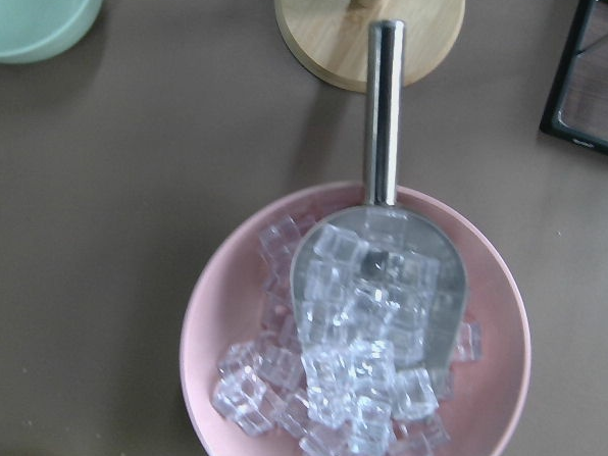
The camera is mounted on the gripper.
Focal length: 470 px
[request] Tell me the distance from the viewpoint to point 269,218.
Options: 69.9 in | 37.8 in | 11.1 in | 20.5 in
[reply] 11.1 in
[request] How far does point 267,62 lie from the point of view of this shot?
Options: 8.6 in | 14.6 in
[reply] 14.6 in
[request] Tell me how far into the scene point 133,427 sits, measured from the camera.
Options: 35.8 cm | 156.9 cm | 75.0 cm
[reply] 35.8 cm
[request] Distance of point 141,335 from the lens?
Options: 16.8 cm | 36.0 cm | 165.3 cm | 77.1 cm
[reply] 36.0 cm
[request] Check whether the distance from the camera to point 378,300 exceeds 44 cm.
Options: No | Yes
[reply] No
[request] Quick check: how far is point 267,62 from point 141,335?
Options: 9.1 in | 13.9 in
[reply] 9.1 in
